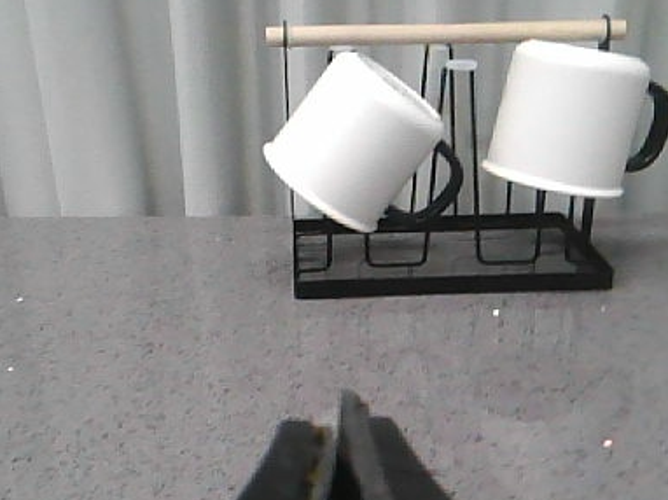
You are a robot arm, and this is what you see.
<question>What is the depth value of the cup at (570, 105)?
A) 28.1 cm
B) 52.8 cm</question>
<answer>B</answer>
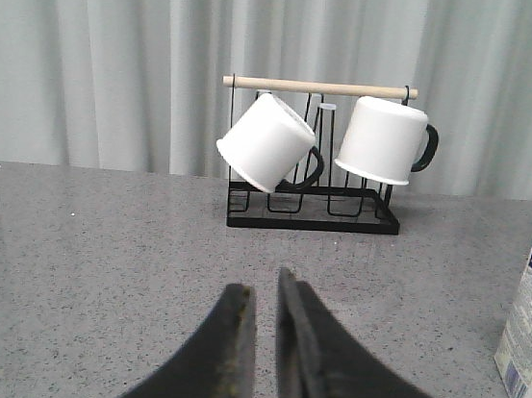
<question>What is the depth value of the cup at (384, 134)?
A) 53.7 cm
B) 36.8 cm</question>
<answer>A</answer>
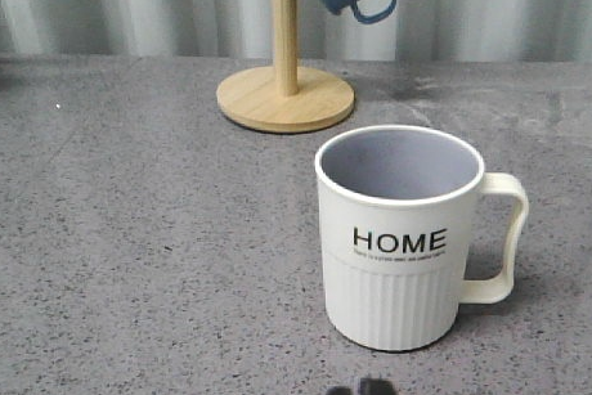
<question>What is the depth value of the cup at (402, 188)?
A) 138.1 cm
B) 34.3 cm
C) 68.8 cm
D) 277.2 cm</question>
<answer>B</answer>
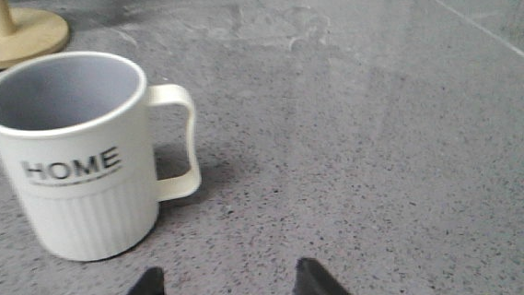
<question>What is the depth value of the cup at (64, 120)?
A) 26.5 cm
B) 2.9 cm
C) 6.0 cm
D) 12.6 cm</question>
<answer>A</answer>
